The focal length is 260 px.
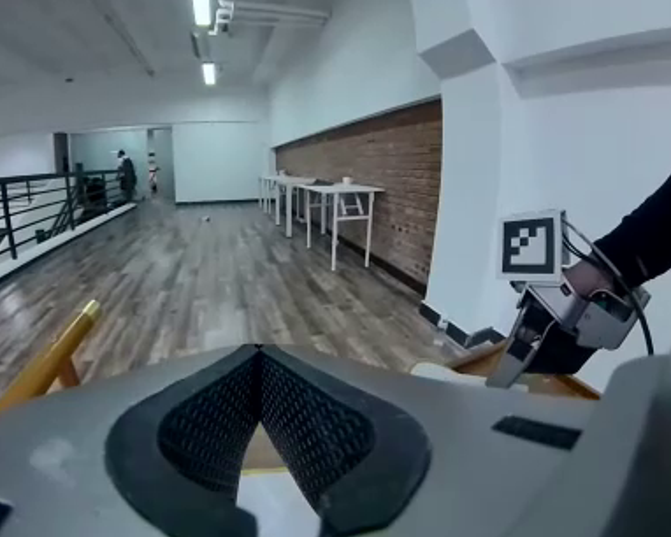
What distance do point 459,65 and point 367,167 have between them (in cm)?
145.0

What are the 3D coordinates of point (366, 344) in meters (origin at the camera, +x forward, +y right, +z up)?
(1.562, 0.180, -0.429)

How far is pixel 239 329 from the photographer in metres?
1.551

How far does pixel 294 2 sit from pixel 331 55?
94.1 centimetres

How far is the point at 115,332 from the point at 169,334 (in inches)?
13.77

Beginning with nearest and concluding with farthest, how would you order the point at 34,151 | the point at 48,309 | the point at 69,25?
the point at 48,309, the point at 69,25, the point at 34,151

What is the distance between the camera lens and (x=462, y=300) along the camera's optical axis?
5.130 ft

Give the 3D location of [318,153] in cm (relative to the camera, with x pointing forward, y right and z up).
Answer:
(361.1, -18.0, 162.9)

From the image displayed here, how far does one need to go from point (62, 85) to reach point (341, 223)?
621.5cm

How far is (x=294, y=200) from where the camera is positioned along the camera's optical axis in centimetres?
479.3

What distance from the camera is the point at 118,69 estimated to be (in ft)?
10.443

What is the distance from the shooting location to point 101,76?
3.046m

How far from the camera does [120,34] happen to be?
2.122m

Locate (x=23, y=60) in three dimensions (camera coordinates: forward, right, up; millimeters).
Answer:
(1639, -5305, 3590)

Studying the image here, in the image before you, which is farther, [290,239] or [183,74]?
[183,74]

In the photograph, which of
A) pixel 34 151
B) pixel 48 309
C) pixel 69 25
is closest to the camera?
pixel 48 309

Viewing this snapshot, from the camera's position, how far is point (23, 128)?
247.8 cm

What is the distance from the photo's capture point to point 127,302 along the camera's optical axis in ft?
5.138

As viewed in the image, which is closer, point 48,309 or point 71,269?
point 48,309

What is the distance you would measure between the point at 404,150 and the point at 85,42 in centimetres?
518.5

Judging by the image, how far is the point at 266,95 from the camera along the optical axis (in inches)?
195.01

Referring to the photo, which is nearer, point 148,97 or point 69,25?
point 69,25

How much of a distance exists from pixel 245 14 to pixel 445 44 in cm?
247.9
